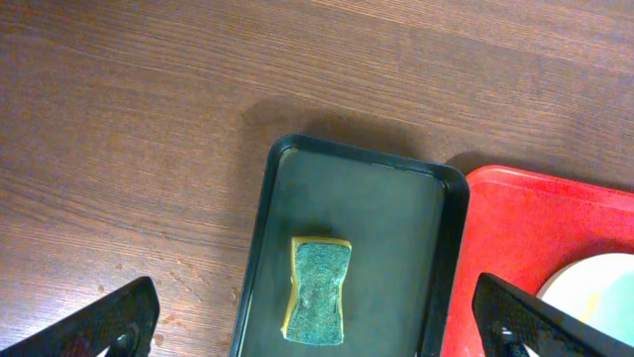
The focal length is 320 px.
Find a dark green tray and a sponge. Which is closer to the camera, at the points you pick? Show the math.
Dark green tray: pixel (383, 201), depth: about 32.9 cm
Sponge: pixel (320, 254), depth: about 29.6 cm
Compare the depths: 29.6 < 32.9
Closer: sponge
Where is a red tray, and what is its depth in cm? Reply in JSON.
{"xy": [547, 221], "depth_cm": 34.3}
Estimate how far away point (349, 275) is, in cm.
32.3
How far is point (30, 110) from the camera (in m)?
0.31
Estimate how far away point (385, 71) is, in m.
0.34
